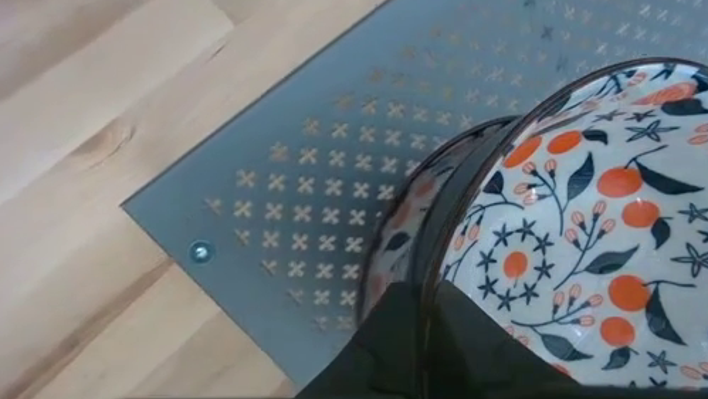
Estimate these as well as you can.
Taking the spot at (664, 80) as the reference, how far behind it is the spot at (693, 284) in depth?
Just about 24mm.
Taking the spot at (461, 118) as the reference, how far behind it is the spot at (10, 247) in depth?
Just about 83mm.
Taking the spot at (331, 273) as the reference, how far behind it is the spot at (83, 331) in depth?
Just about 113mm.
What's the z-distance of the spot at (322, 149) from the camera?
Maybe 184mm.
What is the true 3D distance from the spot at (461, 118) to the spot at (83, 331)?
Straight line: 275mm.
